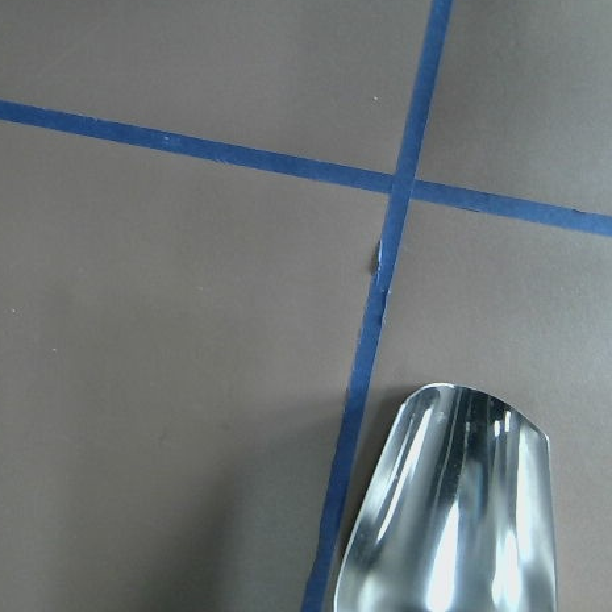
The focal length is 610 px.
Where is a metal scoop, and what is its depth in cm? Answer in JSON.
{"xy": [453, 536], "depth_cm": 28.3}
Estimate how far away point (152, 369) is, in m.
0.313
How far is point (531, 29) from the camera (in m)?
0.303
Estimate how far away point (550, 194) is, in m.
0.303
